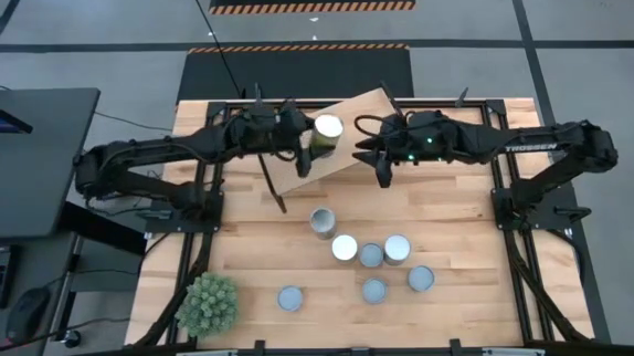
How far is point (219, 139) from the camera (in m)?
0.72
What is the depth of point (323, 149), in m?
0.81
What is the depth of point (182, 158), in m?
0.72
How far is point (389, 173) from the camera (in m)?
0.71
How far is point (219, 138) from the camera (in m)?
0.72
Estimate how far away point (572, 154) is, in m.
0.67
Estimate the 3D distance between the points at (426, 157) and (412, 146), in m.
0.04
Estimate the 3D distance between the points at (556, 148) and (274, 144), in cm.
56.6
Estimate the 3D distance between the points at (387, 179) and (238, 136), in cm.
31.5
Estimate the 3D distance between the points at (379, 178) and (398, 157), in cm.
7.0
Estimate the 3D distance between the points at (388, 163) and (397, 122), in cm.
8.5
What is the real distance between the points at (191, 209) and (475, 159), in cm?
70.5
